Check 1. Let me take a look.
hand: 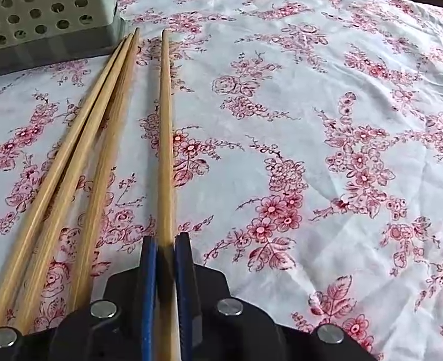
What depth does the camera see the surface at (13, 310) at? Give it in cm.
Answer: 10.9 cm
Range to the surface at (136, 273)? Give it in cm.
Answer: 9.7 cm
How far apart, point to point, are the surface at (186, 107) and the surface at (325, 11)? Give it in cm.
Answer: 19.4 cm
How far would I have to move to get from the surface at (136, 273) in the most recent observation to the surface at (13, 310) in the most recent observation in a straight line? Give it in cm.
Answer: 6.6 cm
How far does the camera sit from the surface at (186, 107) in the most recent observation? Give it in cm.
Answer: 18.3 cm
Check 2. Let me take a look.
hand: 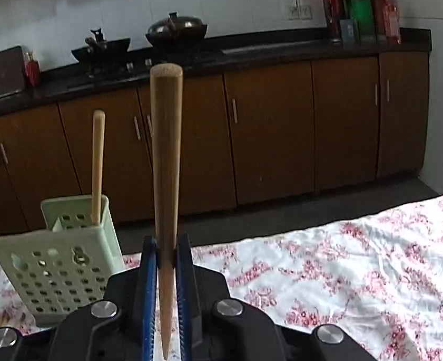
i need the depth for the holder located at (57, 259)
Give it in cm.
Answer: 28.1 cm
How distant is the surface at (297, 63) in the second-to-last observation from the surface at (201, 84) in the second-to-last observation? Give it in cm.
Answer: 7.2 cm
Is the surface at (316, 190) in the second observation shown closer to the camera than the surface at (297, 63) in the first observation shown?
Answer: no
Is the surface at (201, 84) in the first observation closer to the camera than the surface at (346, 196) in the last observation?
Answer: yes
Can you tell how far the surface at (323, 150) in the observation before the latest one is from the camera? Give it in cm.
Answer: 16.5 cm
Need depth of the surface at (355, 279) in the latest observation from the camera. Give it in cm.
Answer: 36.7 cm
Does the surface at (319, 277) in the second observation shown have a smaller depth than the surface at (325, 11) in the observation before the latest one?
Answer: no
